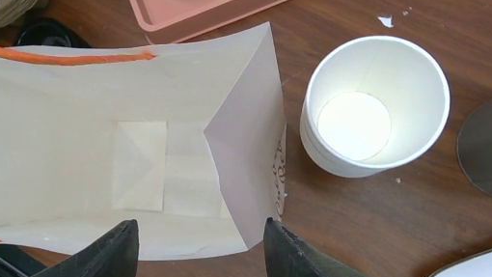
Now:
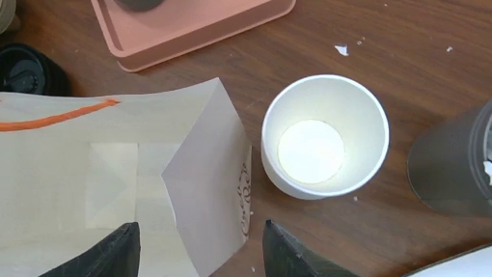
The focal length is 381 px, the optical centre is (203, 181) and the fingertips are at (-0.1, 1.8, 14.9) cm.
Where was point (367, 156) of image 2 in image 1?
[421, 128]
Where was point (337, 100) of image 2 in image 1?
[387, 67]
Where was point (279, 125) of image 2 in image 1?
[323, 94]
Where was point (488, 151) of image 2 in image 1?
out of view
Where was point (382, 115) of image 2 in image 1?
[442, 80]
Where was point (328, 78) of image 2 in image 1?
[380, 40]
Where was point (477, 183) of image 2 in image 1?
out of view
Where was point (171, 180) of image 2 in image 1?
[213, 140]
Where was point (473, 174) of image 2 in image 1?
out of view
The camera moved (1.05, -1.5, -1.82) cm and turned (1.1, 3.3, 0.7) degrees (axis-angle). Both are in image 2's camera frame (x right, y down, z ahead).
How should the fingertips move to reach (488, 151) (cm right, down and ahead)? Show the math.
Same point in image 1: out of view, so can't triangulate
Depth by eye ≈ 27.5 cm
Right of the camera ≈ 20.9 cm
Down from the camera ≈ -2.2 cm
Offset = (right, down, depth) - fingertips = (20.9, -2.2, 27.5) - (-0.1, 1.8, 14.9) = (21.0, -4.0, 12.6) cm
Would the fingertips close on that exact spot? no
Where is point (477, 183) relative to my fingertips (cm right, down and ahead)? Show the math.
Same point in image 1: out of view, so can't triangulate
Depth by eye ≈ 28.2 cm
Right of the camera ≈ 20.6 cm
Down from the camera ≈ 0.2 cm
Offset = (right, down, depth) - fingertips = (20.6, 0.2, 28.2) - (-0.1, 1.8, 14.9) = (20.7, -1.6, 13.3) cm
Would the fingertips close on that exact spot? no
